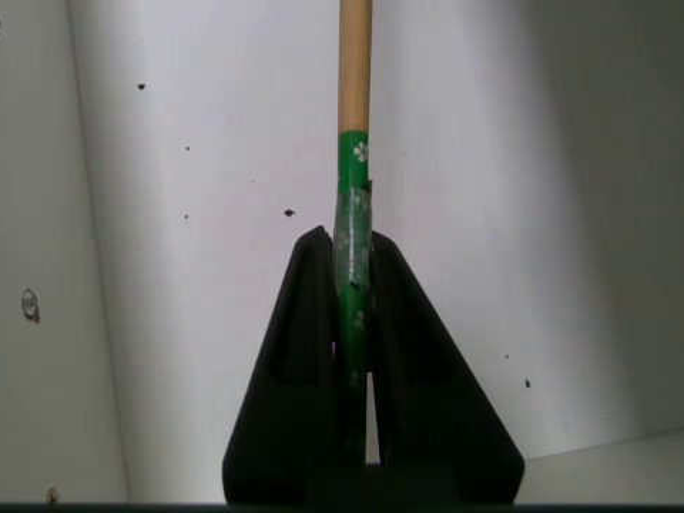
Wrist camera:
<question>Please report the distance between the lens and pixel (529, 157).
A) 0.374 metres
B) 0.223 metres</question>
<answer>B</answer>
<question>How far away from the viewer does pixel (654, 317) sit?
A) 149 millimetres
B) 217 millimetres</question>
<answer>B</answer>
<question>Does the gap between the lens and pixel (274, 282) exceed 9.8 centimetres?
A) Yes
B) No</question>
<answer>A</answer>
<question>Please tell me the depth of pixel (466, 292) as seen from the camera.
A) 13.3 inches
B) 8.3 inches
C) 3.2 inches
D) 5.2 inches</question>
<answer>B</answer>
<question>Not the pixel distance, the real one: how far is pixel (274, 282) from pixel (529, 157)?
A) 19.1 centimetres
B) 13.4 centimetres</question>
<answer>B</answer>
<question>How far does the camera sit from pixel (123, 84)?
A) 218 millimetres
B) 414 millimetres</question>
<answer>A</answer>
